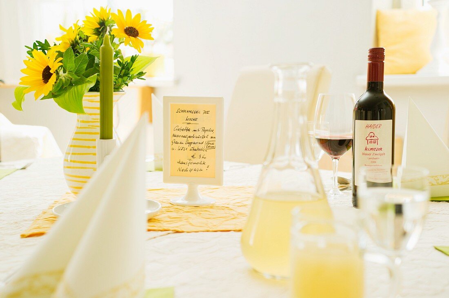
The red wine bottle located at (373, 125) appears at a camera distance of 1.217m.
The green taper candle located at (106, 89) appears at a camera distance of 1.096m.
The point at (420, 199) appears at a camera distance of 0.825m.
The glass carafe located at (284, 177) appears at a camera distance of 0.947m.
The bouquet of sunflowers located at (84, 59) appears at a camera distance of 1.207m.
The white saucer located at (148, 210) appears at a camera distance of 1.215m.
